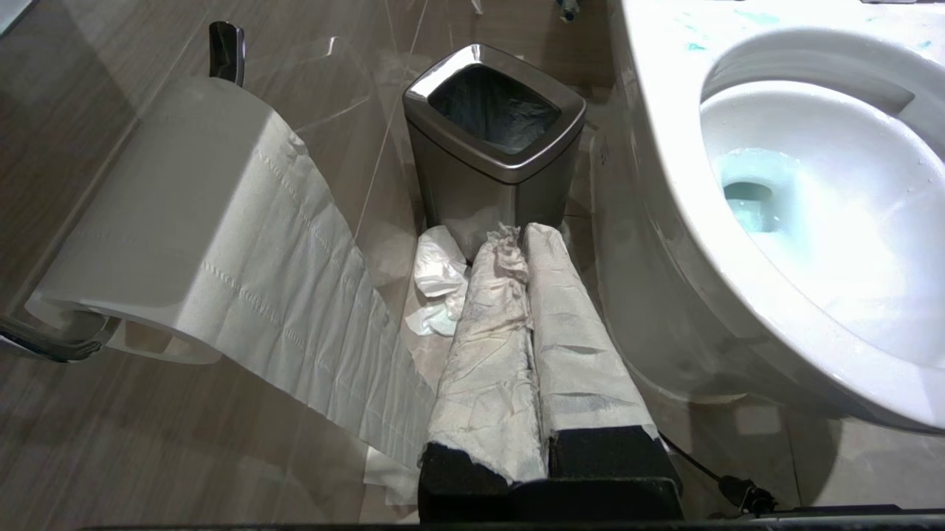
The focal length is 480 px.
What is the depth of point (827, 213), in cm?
58.6
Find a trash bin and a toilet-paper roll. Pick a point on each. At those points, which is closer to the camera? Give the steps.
Trash bin: at (493, 115), depth ≈ 76.3 cm
Toilet-paper roll: at (211, 255), depth ≈ 17.9 cm
Compare the depths: 17.9 < 76.3
Closer: toilet-paper roll
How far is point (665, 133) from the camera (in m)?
0.457
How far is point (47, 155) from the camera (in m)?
0.207
